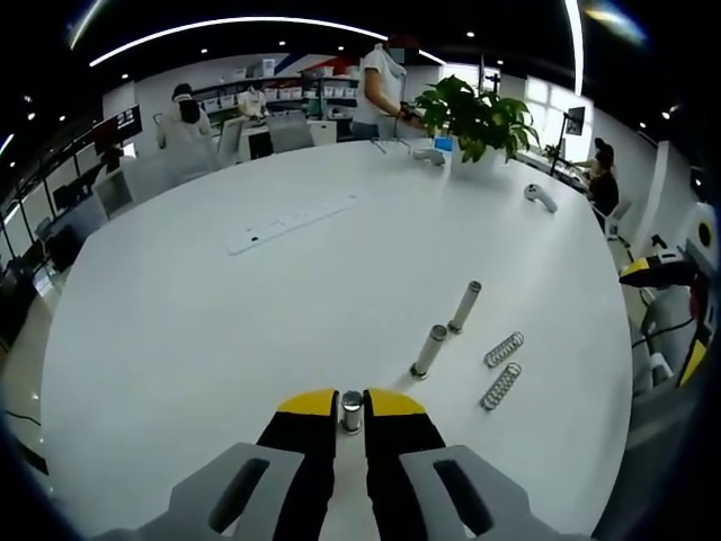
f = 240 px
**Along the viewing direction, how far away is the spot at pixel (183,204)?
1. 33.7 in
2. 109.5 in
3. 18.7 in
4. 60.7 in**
3

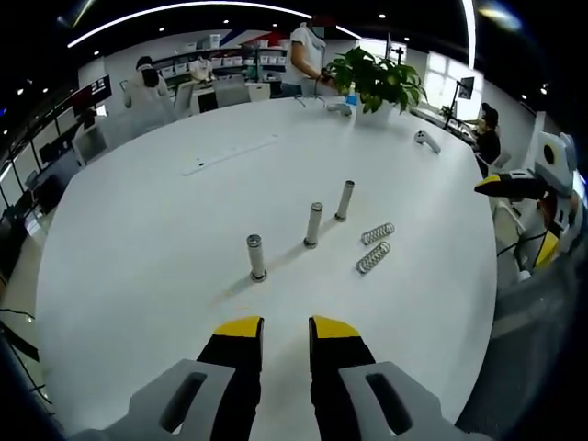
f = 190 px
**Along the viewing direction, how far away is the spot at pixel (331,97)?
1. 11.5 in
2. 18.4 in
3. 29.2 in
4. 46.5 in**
4

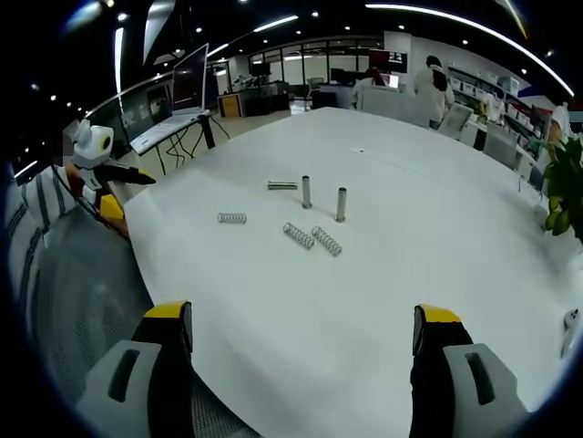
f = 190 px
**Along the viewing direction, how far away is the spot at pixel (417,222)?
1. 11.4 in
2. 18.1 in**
1

